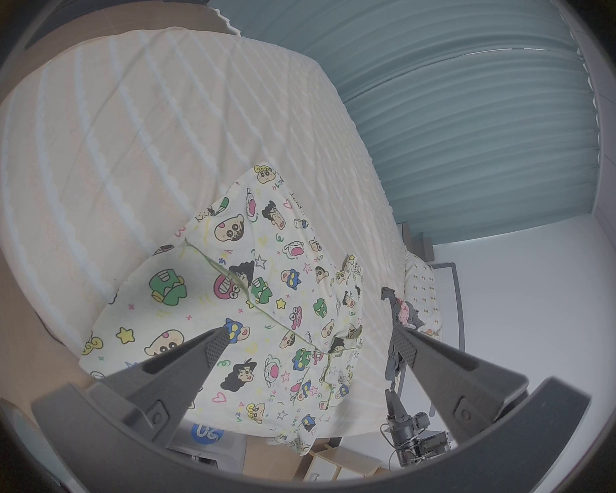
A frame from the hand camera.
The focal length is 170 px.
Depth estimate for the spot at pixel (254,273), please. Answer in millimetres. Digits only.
285
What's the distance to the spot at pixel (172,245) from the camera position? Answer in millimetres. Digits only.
191
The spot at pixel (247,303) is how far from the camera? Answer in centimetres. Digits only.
26.2
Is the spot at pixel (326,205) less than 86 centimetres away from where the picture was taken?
Yes
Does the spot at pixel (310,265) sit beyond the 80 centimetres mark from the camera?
No
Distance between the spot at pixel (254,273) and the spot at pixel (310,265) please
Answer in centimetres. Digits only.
15.6
